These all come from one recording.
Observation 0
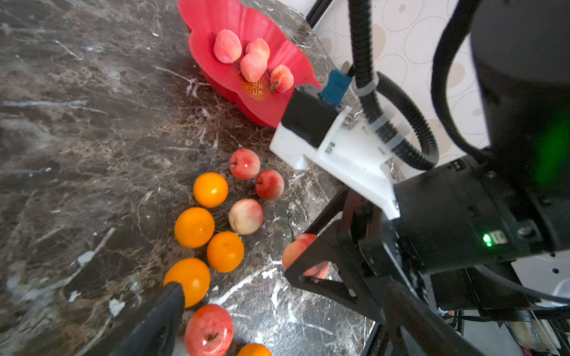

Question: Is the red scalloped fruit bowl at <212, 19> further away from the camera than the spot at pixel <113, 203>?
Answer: yep

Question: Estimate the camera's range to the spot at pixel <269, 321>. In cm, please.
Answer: 20.6 cm

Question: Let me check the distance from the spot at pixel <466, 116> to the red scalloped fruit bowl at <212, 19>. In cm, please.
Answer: 64.3 cm

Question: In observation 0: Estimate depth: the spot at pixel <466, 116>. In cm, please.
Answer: 54.8 cm

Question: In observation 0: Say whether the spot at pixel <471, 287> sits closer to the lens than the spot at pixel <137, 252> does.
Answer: nope

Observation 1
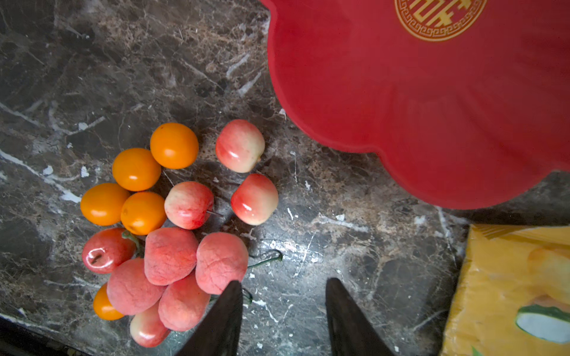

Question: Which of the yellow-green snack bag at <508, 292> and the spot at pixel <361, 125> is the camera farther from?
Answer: the yellow-green snack bag at <508, 292>

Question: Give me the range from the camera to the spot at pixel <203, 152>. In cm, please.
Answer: 17.1 cm

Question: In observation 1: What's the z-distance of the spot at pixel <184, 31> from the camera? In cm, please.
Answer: 15.9 cm

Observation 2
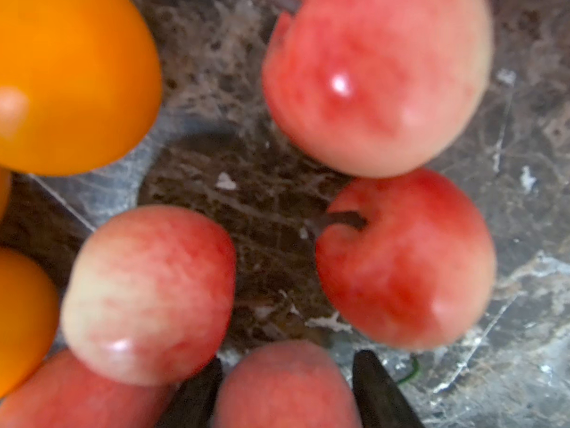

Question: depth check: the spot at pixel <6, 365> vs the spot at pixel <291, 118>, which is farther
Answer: the spot at pixel <6, 365>

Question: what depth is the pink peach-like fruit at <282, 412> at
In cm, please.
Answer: 7.0 cm

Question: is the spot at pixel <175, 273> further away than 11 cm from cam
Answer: nope

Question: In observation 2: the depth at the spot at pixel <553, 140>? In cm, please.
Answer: 7.9 cm

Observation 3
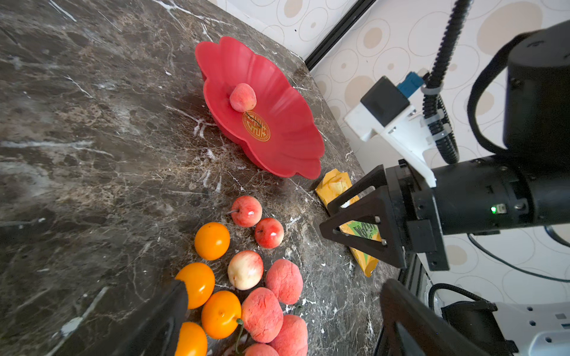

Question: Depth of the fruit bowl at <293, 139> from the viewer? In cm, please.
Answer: 40.1 cm

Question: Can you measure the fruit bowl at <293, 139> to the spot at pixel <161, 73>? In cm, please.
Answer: 23.5 cm

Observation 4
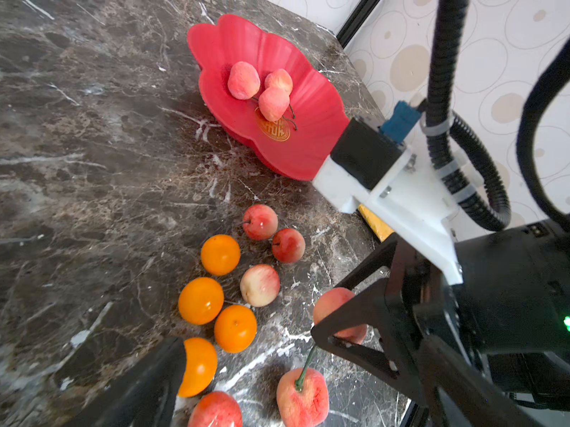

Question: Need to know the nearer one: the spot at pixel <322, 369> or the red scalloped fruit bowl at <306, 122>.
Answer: the spot at pixel <322, 369>

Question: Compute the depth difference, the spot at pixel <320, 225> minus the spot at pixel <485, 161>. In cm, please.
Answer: 19.3 cm

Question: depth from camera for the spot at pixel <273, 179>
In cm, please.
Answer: 31.2 cm

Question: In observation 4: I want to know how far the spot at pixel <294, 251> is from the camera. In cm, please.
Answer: 24.6 cm

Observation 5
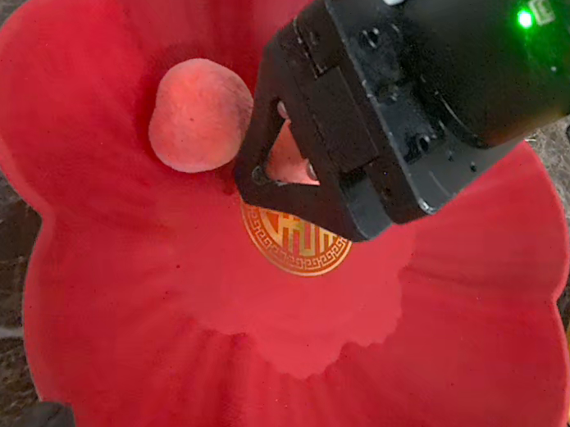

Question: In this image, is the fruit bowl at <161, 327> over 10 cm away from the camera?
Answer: yep

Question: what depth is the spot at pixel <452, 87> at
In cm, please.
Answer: 15.3 cm

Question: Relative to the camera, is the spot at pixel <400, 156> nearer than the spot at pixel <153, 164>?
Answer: yep

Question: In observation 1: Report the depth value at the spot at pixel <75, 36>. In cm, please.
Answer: 16.9 cm

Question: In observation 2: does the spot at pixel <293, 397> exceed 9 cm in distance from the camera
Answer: nope

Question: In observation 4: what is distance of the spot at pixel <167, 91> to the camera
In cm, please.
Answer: 28.2 cm

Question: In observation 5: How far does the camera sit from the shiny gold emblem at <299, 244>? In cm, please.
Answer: 25.4 cm

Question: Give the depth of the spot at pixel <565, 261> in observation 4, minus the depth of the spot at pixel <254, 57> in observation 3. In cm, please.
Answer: -27.0 cm

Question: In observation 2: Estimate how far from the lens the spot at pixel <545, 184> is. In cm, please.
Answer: 8.4 cm

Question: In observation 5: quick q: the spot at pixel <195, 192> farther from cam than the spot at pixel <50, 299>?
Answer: yep

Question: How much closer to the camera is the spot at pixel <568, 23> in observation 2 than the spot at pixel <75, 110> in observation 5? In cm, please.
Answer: 12.6 cm

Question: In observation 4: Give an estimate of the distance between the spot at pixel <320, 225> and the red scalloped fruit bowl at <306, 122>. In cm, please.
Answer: 17.4 cm

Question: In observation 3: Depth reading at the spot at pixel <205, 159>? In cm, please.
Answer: 25.5 cm

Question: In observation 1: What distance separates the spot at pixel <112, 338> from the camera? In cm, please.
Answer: 21.4 cm

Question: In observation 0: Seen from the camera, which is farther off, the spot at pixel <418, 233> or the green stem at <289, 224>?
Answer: the green stem at <289, 224>

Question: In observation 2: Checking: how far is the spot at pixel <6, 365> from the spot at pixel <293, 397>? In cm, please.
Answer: 5.9 cm

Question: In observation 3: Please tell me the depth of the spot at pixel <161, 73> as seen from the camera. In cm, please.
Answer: 26.4 cm

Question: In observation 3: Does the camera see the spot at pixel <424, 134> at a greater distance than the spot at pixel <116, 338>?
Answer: yep

